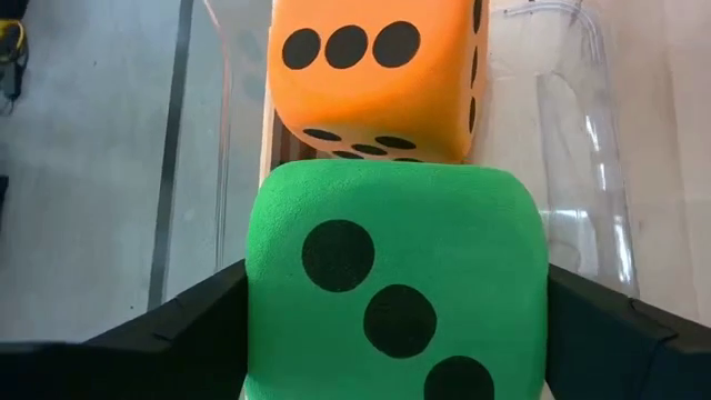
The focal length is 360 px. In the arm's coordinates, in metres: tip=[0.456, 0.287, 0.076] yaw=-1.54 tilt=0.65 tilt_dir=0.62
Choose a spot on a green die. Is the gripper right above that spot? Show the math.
Green die: at (396, 290)
Spot straight below the gripper: (391, 266)
Offset right in the image ≈ 0.009 m
Offset up in the image ≈ -0.005 m
Image right, in the arm's axes = (cos(yaw), sin(yaw)) = (cos(-1.54), sin(-1.54)) = (0.031, -1.000)
Image up, in the arm's axes = (-sin(yaw), cos(yaw)) = (1.000, 0.031)
Move = offset right · image right + offset up · image up = 0.009 · (0.031, -1.000) + (-0.005) · (1.000, 0.031) = (-0.005, -0.009) m
Target = tip + move = (0.456, 0.287) + (-0.005, -0.009) = (0.451, 0.278) m
Length of the move = √((-0.005)² + (-0.009)²) = 0.010 m
Lined up (within 0.02 m)? 0.010 < 0.02, so yes
